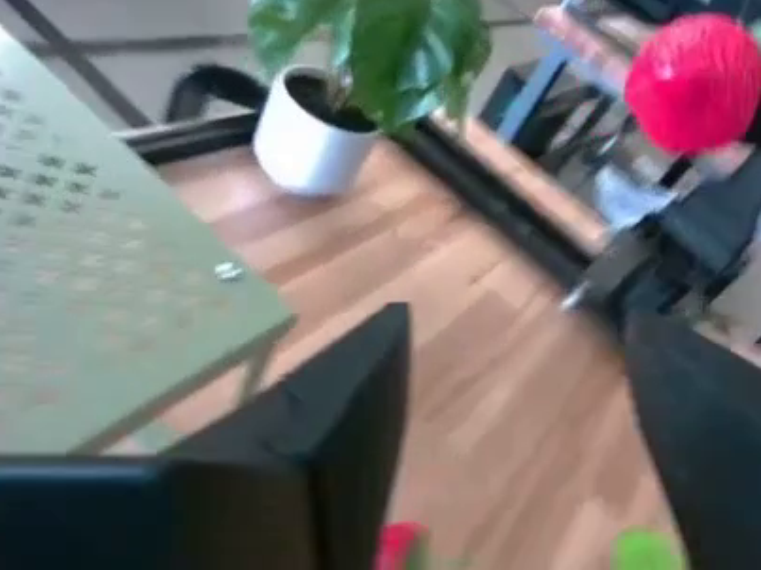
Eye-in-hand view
[request] I'm wondering whether the red strawberry at pixel <695, 78> is less wide than 5.2 centimetres.
[reply] Yes.
[request] What's the z-distance of the red strawberry at pixel <695, 78> from the camera?
[reply] 13.3 centimetres.
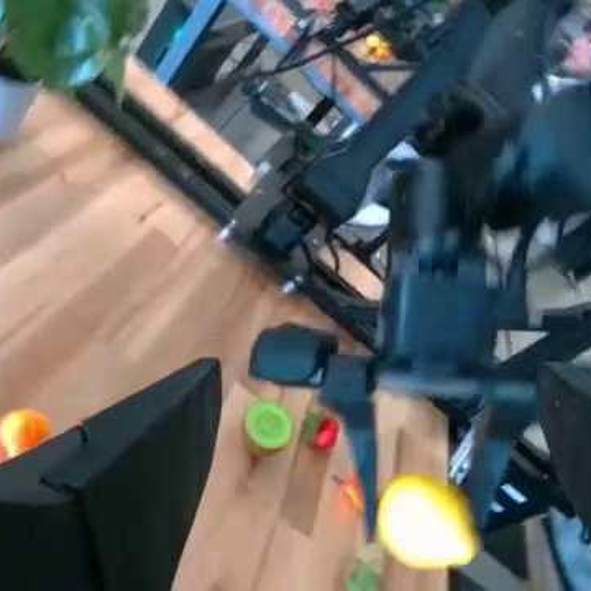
[request] I'm wondering whether the toy fruit at pixel <266, 421> is less wide than 8 centimetres.
[reply] Yes.
[request] What's the z-distance of the toy fruit at pixel <266, 421> from the camera?
[reply] 49.4 centimetres.
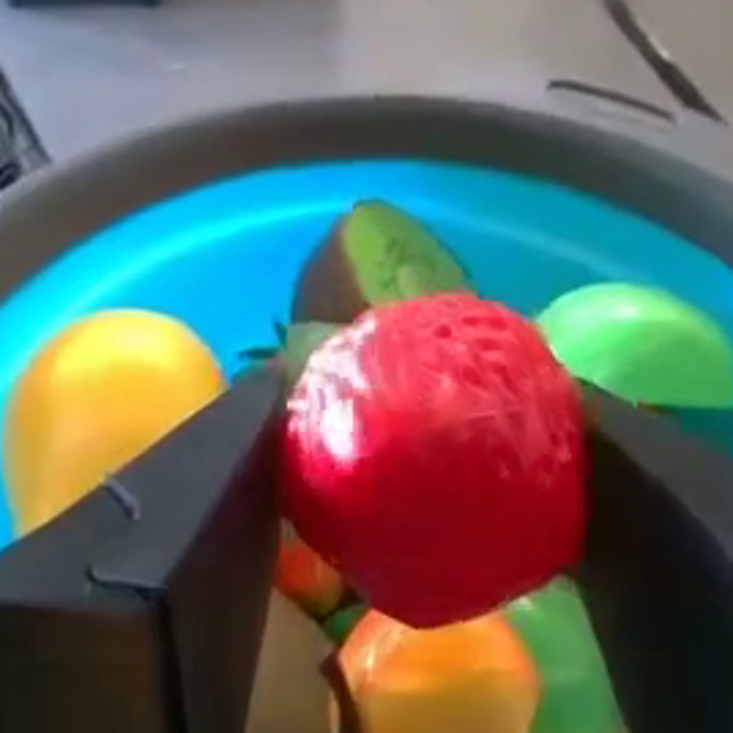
[request] What's the z-distance of the red strawberry at pixel <436, 436> from the camera?
[reply] 8.1 centimetres.
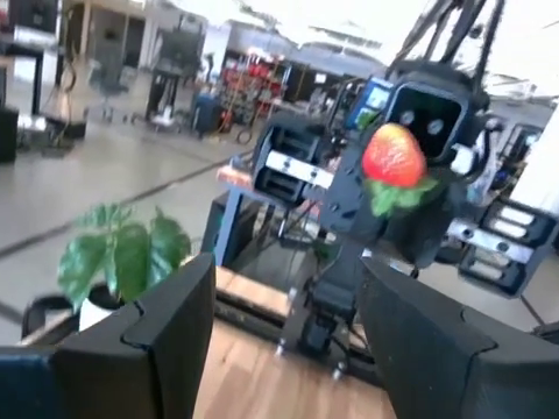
[request] What's the z-distance of the strawberry at pixel <394, 162> from the camera?
[reply] 14.6 centimetres.
